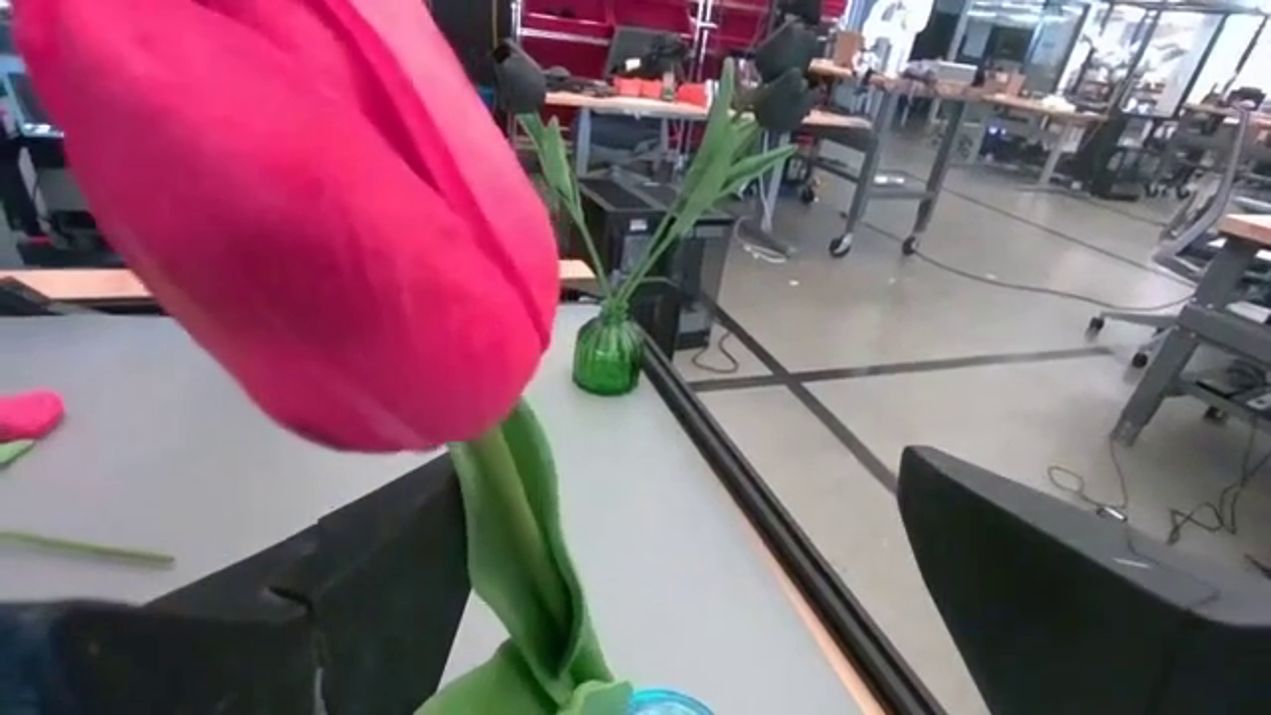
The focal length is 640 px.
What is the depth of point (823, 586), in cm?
41.3
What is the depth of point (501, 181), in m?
0.072
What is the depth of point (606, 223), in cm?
224.8
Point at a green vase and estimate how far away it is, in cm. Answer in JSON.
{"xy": [606, 348], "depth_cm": 58.9}
